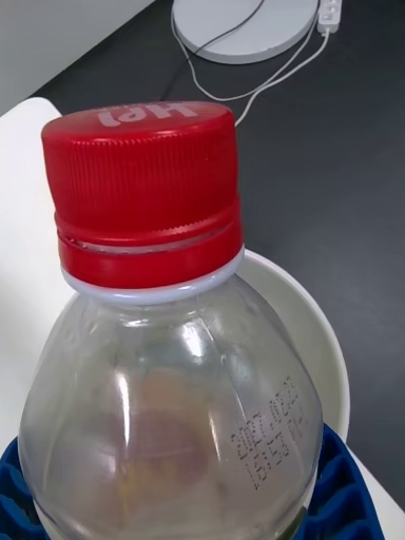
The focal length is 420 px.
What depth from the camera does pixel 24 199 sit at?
62.1 centimetres

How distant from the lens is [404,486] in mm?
1045

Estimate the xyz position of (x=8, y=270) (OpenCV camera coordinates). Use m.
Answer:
(-0.279, 0.001, 0.582)

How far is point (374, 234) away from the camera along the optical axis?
130.8cm

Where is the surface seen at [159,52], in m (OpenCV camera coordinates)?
(-0.178, -0.904, 1.714)

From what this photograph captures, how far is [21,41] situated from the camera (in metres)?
1.519

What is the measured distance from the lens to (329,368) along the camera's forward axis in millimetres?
281

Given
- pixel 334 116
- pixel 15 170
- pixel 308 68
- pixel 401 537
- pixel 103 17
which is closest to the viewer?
pixel 401 537

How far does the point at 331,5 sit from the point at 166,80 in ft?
2.276

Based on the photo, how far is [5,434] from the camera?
50.2 cm

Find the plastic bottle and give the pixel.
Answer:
(172, 430)

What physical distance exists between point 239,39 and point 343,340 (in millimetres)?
1197

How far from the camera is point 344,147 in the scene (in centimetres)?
143.9

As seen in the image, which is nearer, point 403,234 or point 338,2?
point 403,234

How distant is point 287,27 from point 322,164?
0.602 meters

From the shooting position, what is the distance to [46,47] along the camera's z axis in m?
1.618

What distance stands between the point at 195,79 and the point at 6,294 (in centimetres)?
134.3

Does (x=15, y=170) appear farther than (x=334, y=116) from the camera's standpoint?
No
